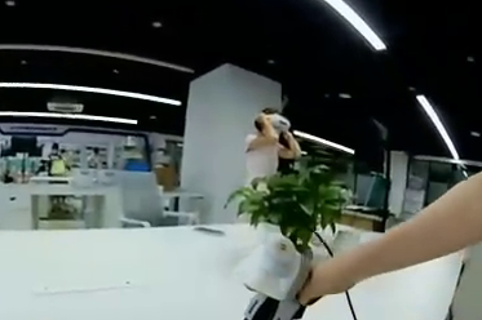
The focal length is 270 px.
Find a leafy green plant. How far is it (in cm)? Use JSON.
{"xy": [304, 200], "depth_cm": 77.4}
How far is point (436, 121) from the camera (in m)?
2.879
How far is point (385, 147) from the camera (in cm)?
175.9
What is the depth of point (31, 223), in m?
2.022
